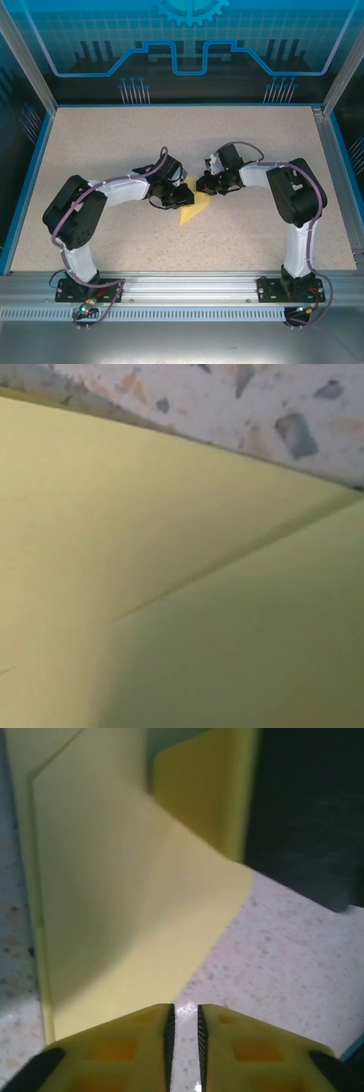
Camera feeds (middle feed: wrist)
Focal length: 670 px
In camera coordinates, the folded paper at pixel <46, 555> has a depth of 0.090 metres.
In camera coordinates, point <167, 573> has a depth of 0.078 metres.
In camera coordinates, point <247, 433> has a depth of 0.069 metres.
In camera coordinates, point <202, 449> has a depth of 0.072 metres.
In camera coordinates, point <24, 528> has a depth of 0.092 metres.
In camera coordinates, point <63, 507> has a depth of 0.086 metres.
